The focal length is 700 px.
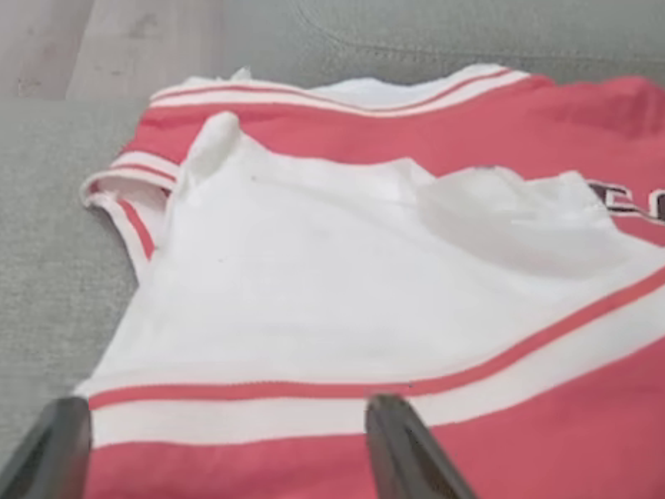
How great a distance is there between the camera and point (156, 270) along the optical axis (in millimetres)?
170

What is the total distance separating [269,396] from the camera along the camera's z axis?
0.135 metres

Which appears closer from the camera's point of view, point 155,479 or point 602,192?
point 155,479

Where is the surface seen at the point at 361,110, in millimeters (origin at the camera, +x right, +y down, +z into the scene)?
(9, -51, 280)

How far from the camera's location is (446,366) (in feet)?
0.502

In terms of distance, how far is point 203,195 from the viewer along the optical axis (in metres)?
0.195

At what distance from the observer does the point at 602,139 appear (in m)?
0.280

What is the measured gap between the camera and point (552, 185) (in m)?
0.216

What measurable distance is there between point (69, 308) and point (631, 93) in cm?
23.6

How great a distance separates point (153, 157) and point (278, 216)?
5.0cm

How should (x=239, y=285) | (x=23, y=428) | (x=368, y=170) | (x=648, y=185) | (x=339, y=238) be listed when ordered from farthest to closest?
(x=648, y=185) → (x=368, y=170) → (x=339, y=238) → (x=239, y=285) → (x=23, y=428)

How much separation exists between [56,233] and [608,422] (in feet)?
0.493

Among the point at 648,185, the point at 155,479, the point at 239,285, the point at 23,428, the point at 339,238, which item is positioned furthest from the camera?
the point at 648,185

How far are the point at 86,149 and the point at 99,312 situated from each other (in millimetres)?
101

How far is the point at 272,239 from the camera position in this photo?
0.185 meters

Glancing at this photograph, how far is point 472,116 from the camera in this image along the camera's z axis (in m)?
0.283

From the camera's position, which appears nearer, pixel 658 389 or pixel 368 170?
pixel 658 389

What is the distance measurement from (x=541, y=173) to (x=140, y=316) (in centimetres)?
15.2

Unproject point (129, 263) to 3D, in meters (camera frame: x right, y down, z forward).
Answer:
(-0.056, 0.003, 0.188)

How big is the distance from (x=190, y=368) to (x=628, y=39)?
0.474 metres

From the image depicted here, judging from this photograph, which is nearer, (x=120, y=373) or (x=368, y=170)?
(x=120, y=373)

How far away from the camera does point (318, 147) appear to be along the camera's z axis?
0.245m

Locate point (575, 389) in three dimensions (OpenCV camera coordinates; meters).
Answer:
(0.050, 0.030, 0.152)
